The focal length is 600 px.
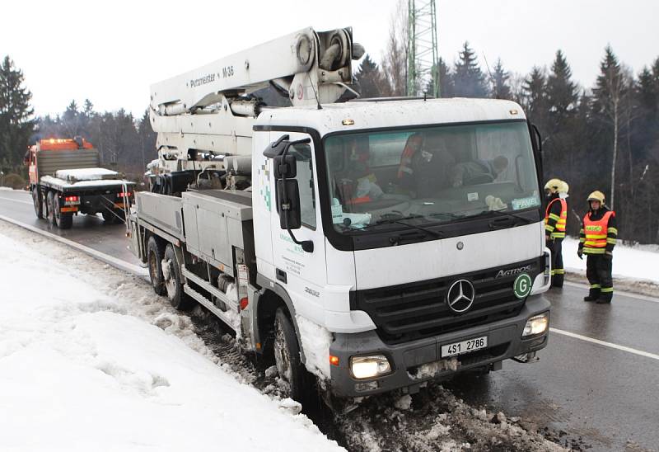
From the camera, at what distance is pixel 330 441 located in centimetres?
414

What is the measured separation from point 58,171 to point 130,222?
31.4 ft

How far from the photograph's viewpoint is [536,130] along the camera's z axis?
16.8 feet

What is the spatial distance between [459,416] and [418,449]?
61 centimetres

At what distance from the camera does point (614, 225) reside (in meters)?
8.24

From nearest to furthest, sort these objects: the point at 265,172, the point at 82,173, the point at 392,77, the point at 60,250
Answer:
the point at 265,172 → the point at 60,250 → the point at 82,173 → the point at 392,77

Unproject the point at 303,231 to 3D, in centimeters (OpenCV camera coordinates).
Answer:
(-20, 4, 466)

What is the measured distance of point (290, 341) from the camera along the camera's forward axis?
201 inches

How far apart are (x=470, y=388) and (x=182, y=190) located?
219 inches

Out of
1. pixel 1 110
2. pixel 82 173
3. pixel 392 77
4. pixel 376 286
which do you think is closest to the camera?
pixel 376 286

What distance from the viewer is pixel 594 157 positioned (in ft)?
153

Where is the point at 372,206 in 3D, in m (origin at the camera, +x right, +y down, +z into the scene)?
(0.32, -0.14, 4.40)

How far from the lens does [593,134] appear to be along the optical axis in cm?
4684

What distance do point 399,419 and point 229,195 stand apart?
3215mm

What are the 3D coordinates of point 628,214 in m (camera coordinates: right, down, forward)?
(20.67, -0.77, 41.56)

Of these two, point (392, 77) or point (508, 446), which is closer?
point (508, 446)

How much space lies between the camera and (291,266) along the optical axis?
193 inches

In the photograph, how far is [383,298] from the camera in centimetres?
439

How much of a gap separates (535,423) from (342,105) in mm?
2997

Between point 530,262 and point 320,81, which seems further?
point 320,81

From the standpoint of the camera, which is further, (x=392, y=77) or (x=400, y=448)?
(x=392, y=77)

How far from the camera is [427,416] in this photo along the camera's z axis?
4.91m

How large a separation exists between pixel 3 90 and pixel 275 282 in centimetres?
5865
